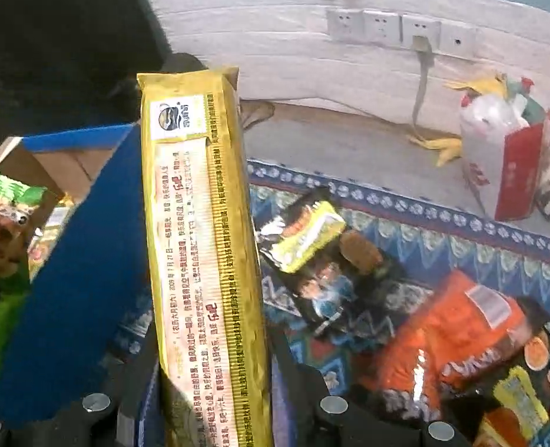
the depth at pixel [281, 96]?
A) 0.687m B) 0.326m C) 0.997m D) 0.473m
C) 0.997m
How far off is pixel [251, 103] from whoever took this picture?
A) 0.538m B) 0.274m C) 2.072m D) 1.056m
D) 1.056m
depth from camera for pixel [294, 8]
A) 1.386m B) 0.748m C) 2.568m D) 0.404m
B) 0.748m
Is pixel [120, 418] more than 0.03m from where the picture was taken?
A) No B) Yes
B) Yes
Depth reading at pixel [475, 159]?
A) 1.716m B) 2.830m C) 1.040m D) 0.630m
D) 0.630m
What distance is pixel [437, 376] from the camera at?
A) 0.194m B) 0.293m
A) 0.194m
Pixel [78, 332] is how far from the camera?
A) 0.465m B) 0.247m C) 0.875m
B) 0.247m
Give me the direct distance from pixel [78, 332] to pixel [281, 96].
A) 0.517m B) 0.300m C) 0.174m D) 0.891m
D) 0.891m
